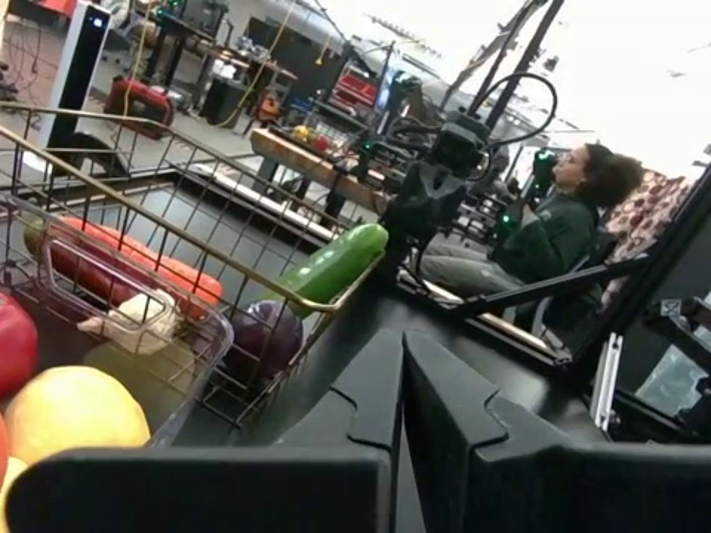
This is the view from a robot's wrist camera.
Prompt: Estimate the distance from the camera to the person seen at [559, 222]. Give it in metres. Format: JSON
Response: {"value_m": 1.97}

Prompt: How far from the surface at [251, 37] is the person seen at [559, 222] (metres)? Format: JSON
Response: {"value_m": 4.30}

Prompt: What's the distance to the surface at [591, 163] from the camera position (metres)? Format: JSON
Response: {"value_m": 2.00}

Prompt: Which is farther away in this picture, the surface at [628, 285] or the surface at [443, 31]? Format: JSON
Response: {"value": "surface at [443, 31]"}

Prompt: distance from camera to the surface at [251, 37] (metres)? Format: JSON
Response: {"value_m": 5.08}

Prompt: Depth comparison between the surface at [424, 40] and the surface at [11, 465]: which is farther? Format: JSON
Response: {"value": "surface at [424, 40]"}

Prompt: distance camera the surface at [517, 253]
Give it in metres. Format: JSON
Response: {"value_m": 1.98}

